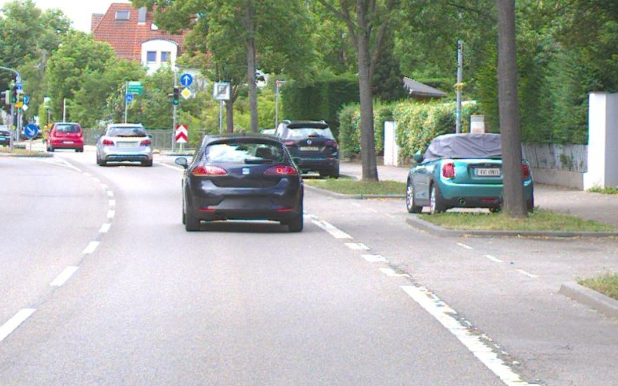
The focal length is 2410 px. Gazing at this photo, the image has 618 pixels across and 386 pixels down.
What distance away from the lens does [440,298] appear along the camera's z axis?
2160cm

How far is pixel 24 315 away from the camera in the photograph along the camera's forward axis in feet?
63.0

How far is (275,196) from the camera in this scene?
3394 centimetres

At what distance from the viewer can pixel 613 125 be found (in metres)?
50.3

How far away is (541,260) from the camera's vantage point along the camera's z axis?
27.8m

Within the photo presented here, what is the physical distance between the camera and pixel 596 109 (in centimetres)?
5084

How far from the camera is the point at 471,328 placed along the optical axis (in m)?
18.5

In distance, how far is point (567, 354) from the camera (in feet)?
53.8
